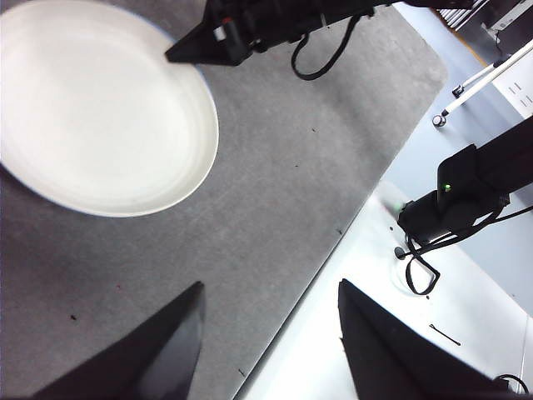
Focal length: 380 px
Camera distance of the white plate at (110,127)? No need to be exact.
=> The depth of the white plate is 36 centimetres.
left shift needed to align gripper with the white plate? Reply YES or NO.
=> YES
For alignment with the white plate, how much vertical motion in the tool frame does the gripper need? No need to be exact.
=> The gripper's vertical error to the white plate, expressed in its own frame, is 1 centimetre up.
